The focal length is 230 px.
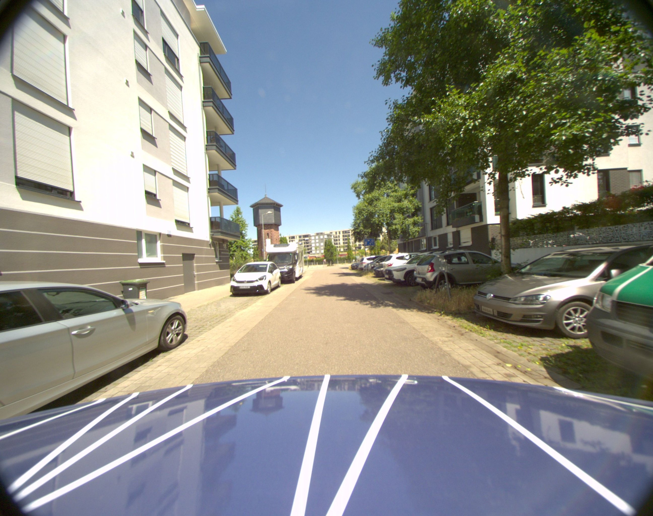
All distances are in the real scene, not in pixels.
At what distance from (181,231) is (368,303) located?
408 inches

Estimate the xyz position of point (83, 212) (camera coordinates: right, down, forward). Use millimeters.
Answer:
(-7704, -1528, 7230)

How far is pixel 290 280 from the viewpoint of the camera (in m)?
14.8

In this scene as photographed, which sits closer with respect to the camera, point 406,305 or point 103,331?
point 103,331

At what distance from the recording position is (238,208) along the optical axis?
2896cm

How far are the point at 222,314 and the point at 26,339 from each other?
5.28m

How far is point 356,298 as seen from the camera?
940cm

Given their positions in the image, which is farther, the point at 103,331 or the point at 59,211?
the point at 59,211

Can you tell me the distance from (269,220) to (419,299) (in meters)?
53.9

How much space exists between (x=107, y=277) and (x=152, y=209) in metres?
3.60

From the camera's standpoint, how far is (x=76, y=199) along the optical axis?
7.05 m

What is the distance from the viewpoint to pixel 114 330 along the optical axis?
120 inches

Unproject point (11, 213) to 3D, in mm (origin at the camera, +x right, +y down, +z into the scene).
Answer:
(-7689, -1157, 5574)

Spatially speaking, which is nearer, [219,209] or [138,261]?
[138,261]

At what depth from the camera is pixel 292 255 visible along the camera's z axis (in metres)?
15.9

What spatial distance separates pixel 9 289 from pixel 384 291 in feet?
38.4

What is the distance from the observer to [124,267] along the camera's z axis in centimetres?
855

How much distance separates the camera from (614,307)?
2.44m

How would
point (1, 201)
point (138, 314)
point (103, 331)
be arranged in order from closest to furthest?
point (103, 331)
point (138, 314)
point (1, 201)

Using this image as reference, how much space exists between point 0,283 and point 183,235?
7105 mm

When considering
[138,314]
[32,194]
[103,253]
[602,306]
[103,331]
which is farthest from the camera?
[103,253]

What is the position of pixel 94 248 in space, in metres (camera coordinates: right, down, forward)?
(-7.60, -0.39, 7.47)

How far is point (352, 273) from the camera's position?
23801mm
